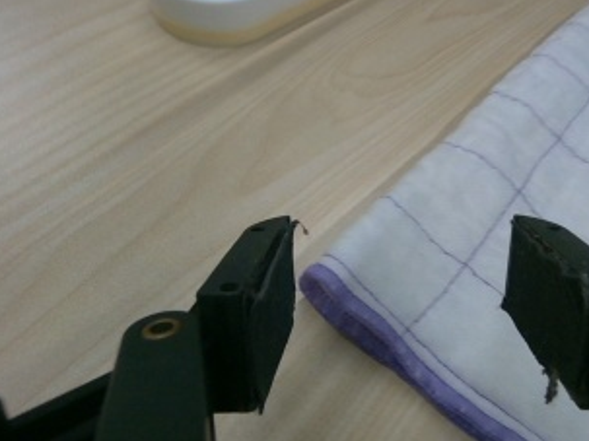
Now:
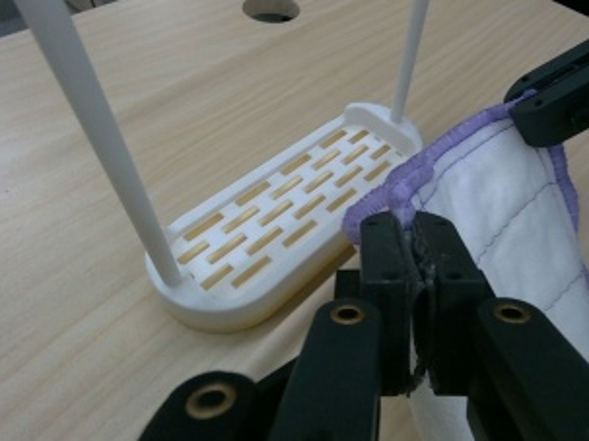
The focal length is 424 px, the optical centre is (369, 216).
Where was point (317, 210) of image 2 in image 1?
out of view
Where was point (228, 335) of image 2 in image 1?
[217, 48]
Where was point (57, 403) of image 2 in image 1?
[63, 75]
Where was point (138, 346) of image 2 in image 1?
[135, 47]
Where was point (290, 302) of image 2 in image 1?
[275, 33]
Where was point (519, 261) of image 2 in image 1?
out of view
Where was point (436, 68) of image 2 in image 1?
out of view
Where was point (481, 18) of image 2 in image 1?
out of view
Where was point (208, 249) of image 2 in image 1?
out of view
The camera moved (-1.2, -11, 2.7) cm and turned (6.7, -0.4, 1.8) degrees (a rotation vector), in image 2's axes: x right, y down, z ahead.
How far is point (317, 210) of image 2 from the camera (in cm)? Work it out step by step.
In image 1: out of view, so can't triangulate
Depth ≈ 22.5 cm
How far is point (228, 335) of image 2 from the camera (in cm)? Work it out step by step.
In image 1: (217, 48)
Lens distortion: small
With the camera's turn undone = (217, 48) rotated by (-6.7, 0.4, -1.8) degrees = (222, 108)
Disparity in y = 108 − 335 = -227 px
Pixels from centre = 108 − 216 = -108 px
Depth = (focal length × move down − pixels from centre × move ahead) / disparity = (424 × (-11) − (-108) × 2.7) / (-227) = (-4664 − (-291.6)) / (-227) = -4372.4 / (-227) = 19.3 cm
